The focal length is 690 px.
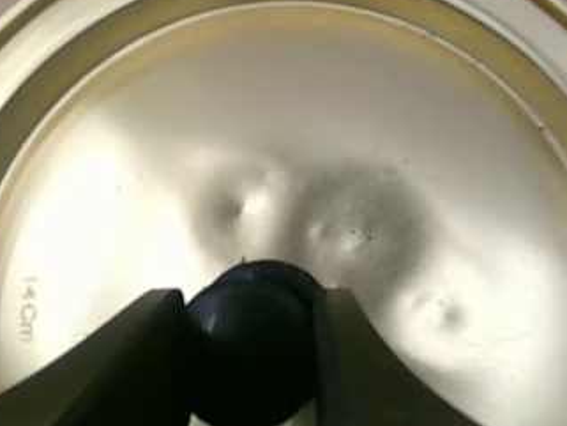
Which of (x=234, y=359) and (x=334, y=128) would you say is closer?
(x=234, y=359)

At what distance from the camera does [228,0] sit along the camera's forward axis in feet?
0.49

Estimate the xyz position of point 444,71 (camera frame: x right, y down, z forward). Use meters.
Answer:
(0.034, -0.030, 0.142)

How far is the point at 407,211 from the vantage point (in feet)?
0.48

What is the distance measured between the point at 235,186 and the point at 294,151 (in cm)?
1.5

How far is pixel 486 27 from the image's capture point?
0.13 m

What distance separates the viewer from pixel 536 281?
0.14m

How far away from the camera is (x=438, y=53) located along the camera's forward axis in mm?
142

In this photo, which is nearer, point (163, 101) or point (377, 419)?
point (377, 419)

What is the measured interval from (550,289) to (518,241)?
11 mm

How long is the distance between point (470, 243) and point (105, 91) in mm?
87

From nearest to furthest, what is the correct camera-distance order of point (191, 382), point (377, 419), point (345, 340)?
point (377, 419) → point (345, 340) → point (191, 382)

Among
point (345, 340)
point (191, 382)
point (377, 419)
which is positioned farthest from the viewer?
point (191, 382)

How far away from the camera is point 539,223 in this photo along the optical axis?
137mm

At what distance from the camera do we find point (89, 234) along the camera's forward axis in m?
0.16

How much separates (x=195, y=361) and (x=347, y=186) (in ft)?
0.17

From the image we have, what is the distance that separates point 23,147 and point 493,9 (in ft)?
0.35

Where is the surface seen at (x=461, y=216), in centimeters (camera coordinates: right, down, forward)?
(3.7, 0.1, 14.3)

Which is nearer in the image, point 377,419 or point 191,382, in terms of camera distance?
point 377,419

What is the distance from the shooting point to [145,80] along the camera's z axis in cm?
15.6

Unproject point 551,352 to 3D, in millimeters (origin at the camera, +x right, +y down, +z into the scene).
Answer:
(53, 27, 136)

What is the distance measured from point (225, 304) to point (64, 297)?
0.177ft

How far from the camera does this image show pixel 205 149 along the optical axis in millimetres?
156
